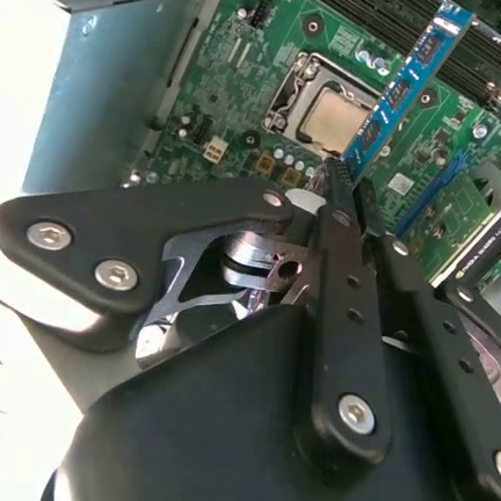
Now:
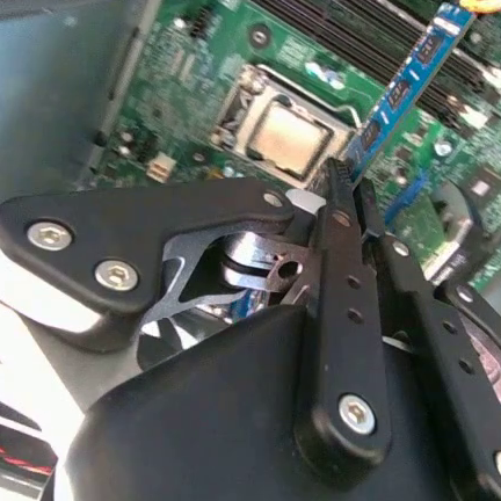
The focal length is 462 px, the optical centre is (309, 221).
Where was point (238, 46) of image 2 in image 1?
[292, 36]
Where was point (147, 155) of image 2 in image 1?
[203, 138]
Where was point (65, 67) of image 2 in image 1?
[147, 51]
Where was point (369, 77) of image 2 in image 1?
hidden
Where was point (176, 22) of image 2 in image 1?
[239, 12]
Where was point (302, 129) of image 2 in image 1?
[350, 113]
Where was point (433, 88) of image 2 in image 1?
[473, 75]
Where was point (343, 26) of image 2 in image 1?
[393, 16]
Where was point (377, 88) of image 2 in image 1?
hidden
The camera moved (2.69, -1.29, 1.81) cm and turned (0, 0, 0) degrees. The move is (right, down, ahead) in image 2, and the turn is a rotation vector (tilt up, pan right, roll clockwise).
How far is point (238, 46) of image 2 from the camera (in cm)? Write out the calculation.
Same point in image 1: (292, 36)
Lens distortion: small
Corrected for the turn = (292, 36) rotated by (0, 0, 0) degrees = (292, 36)
Parallax in x = 292 − 238 = 54 px
Pixels from centre = 292 − 309 = -17 px
Depth = (focal length × move right − pixels from centre × move ahead) ÷ parallax = (462 × 2.69 − (-17) × 1.81) ÷ 54 = (1242.78 − (-30.77)) ÷ 54 = 1273.55 ÷ 54 = 23.6 cm
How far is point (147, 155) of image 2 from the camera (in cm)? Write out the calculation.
Same point in image 1: (203, 138)
Lens distortion: small
Corrected for the turn = (203, 138) rotated by (0, 0, 0) degrees = (203, 138)
Parallax in x = 203 − 147 = 56 px
Pixels from centre = 203 − 309 = -106 px
Depth = (focal length × move right − pixels from centre × move ahead) ÷ parallax = (462 × 2.69 − (-106) × 1.81) ÷ 56 = (1242.78 − (-191.86)) ÷ 56 = 1434.64 ÷ 56 = 25.6 cm
